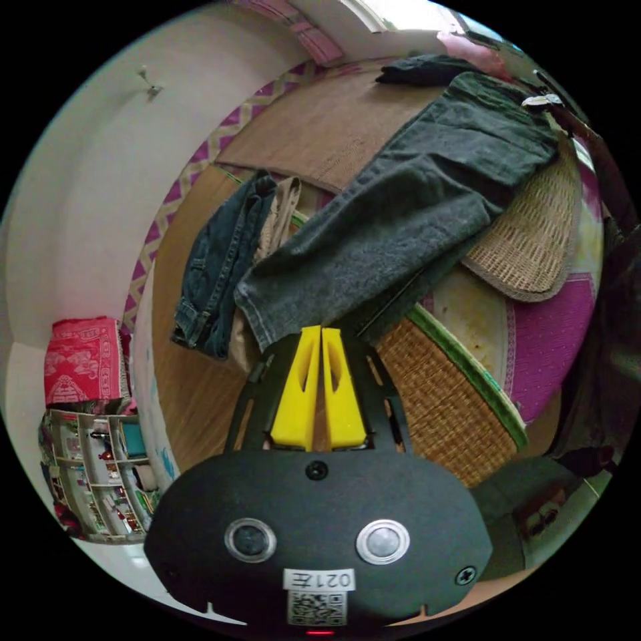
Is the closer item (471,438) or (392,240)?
(471,438)

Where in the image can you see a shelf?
(100,474)

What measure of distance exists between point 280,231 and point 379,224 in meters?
0.199

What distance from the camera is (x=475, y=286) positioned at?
20.8 cm

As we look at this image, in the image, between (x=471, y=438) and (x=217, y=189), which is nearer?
(x=471, y=438)

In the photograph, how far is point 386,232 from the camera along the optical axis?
0.257 m

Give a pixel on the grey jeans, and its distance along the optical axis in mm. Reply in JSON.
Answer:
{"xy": [400, 214], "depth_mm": 249}

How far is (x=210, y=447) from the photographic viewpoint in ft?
1.372

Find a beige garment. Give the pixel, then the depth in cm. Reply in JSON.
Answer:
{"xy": [270, 230], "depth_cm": 33.9}

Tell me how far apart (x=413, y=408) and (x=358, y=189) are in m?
0.363

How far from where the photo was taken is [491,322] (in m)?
0.191

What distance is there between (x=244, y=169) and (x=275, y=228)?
23.85 inches

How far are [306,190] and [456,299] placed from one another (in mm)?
405

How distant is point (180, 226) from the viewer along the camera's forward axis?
0.931 metres

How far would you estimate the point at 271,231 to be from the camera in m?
0.340

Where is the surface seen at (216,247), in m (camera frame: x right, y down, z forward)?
(-0.221, -0.163, 0.335)

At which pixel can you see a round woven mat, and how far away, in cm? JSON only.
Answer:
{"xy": [441, 400], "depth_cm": 19.0}

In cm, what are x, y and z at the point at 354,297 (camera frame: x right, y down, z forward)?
(4.4, -4.0, 26.0)

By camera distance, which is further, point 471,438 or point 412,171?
point 412,171

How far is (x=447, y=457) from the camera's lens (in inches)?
6.73

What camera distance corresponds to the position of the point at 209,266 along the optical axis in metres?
0.333
